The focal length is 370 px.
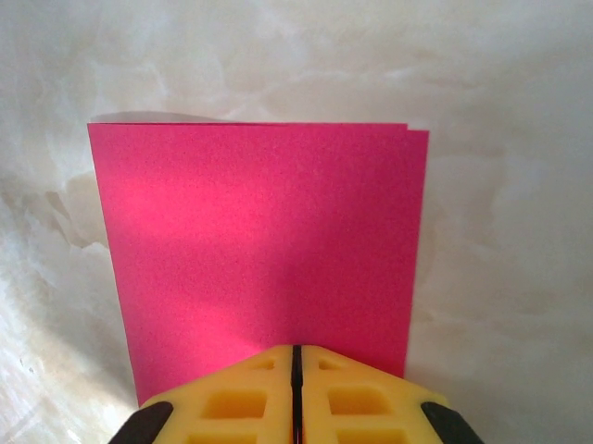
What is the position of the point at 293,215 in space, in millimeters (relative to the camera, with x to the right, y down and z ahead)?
(-1, -2, 81)

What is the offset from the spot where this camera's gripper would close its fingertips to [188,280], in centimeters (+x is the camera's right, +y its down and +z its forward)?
(-3.2, -2.0, 1.1)

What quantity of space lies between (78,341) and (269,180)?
0.132 meters

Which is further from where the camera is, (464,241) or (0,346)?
(0,346)

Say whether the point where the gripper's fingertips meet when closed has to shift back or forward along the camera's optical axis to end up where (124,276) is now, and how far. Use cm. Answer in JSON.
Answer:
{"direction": "forward", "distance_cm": 2.8}

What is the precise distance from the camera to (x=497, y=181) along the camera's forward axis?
0.199 ft

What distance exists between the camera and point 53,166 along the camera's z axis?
0.127 meters

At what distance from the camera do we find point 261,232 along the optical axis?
86 millimetres

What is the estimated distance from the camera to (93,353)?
0.154 metres

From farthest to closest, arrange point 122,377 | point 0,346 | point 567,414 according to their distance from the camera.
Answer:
point 0,346 → point 122,377 → point 567,414

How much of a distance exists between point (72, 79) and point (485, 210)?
0.382ft

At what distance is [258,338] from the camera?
0.318 ft

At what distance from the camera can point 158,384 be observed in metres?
0.130

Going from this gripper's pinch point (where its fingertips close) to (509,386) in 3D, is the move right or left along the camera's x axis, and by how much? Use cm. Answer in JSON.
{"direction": "right", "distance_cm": 4.0}

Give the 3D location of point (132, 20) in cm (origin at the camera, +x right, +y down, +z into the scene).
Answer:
(-4.1, -5.1, 9.0)

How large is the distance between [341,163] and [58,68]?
9.6 cm

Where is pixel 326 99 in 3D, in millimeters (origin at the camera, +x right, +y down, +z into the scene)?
(6, -25, 71)

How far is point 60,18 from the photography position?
0.336 ft

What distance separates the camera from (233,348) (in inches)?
4.05

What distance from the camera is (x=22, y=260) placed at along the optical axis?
0.161m

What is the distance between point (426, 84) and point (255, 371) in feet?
0.210

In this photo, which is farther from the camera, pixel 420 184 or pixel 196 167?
pixel 196 167

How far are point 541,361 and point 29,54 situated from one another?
16.0 cm

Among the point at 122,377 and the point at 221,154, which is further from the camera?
the point at 122,377

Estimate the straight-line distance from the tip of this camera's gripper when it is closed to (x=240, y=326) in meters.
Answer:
0.019

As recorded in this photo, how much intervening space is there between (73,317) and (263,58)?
0.138m

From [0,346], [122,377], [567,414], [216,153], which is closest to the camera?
[567,414]
